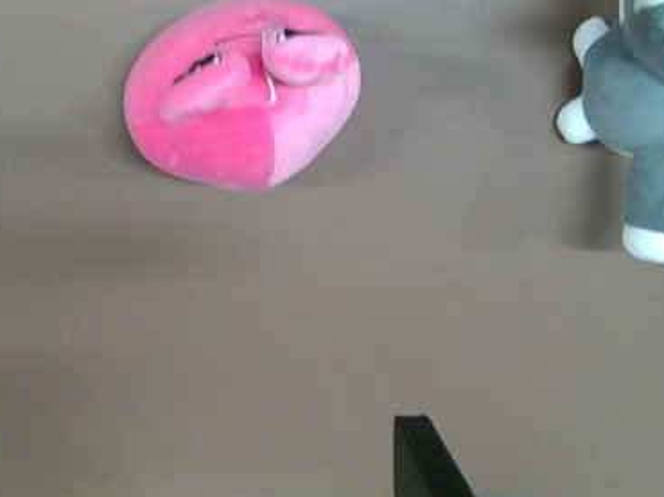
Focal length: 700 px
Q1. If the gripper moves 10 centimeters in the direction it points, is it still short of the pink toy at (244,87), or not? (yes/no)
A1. Yes

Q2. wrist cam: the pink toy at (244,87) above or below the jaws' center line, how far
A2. 8.3 centimeters up

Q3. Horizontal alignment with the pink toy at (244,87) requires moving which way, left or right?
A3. Right

